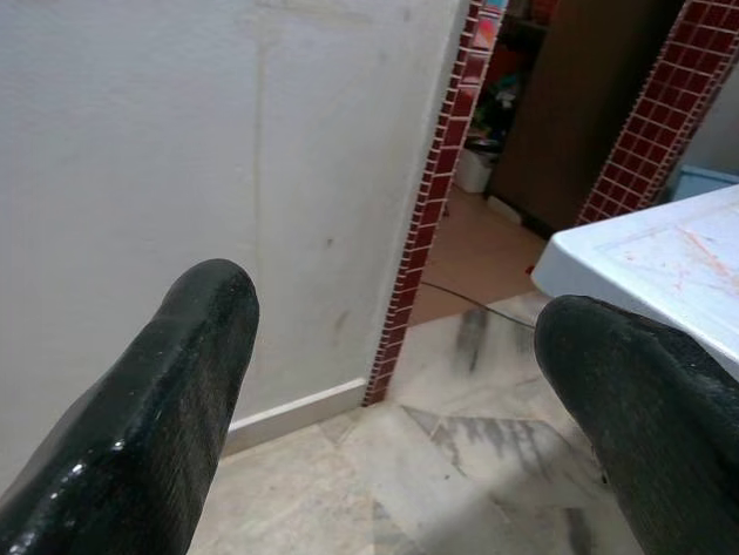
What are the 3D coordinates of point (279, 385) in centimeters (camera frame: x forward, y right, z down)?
(90.8, -17.1, 20.5)

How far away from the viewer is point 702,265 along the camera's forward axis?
0.390 meters

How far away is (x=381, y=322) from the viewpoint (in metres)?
0.961

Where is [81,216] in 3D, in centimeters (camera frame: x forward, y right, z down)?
(55.2, -33.5, -7.1)

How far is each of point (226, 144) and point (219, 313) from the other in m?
0.576

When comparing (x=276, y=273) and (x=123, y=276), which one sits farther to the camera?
(x=276, y=273)

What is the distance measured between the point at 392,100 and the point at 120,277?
453 millimetres

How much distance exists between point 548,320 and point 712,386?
0.039 metres

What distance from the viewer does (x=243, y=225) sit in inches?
26.95

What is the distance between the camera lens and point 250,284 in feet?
0.325

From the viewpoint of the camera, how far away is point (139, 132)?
54.0cm

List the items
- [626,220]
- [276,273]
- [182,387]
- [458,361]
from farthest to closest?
1. [458,361]
2. [276,273]
3. [626,220]
4. [182,387]

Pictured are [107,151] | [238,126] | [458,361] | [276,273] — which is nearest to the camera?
[107,151]

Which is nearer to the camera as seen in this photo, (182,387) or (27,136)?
(182,387)

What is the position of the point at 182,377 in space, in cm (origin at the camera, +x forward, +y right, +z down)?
(6.5, -2.5, 1.4)

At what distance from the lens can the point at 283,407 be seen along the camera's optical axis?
939mm

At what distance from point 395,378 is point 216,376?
1111mm

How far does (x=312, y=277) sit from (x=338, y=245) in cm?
7.0

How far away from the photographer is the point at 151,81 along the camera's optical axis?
20.51 inches

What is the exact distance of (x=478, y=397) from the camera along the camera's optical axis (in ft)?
3.833

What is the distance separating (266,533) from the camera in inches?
32.22

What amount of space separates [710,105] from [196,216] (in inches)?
51.93

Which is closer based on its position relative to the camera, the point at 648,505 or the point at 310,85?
the point at 648,505
